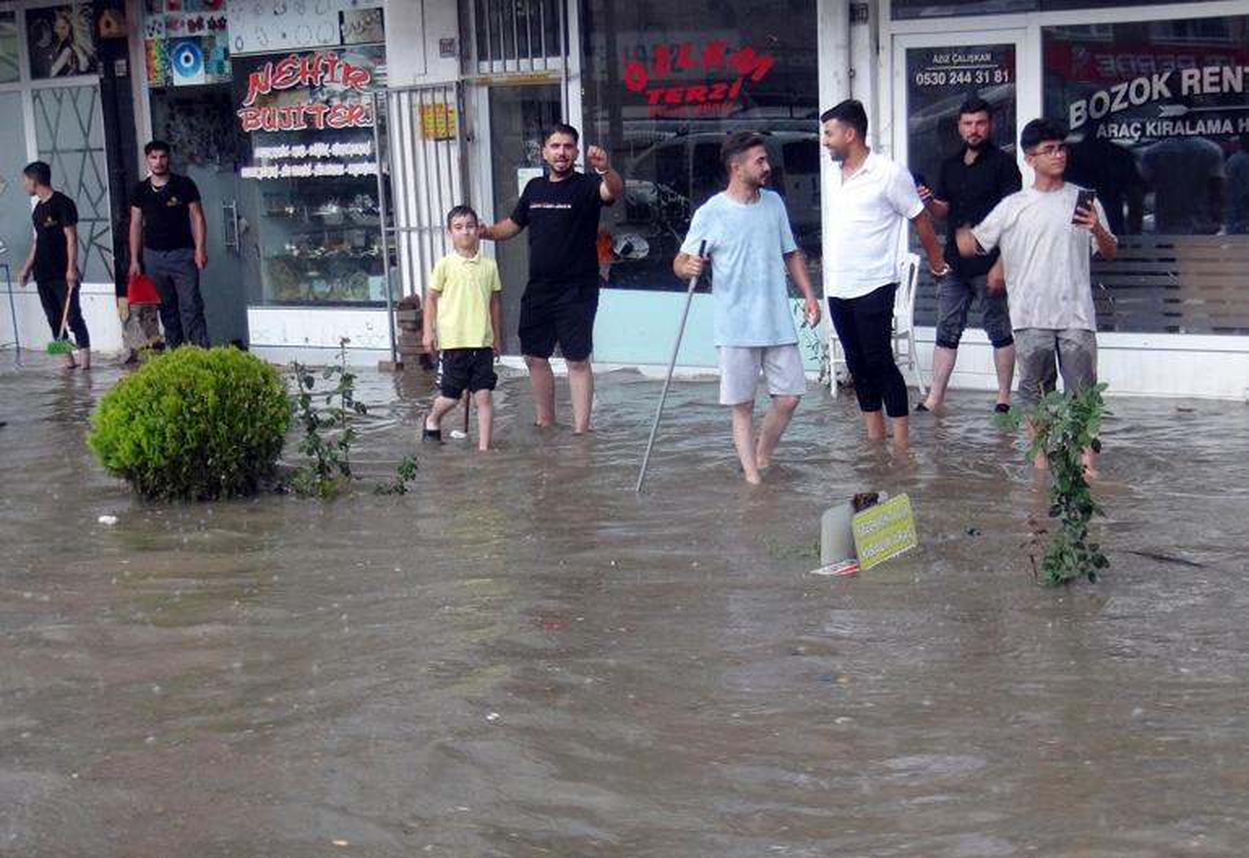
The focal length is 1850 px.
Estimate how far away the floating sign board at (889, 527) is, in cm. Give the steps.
Opposite edges: (854, 543), (915, 517)
Real size ≈ 26.5 cm
Apparent size = √((915 − 854)² + (543 − 517)²) = 66 px
Distance = focal length × real size ÷ apparent size = 1850 × 26.5 ÷ 66 = 742.8 cm
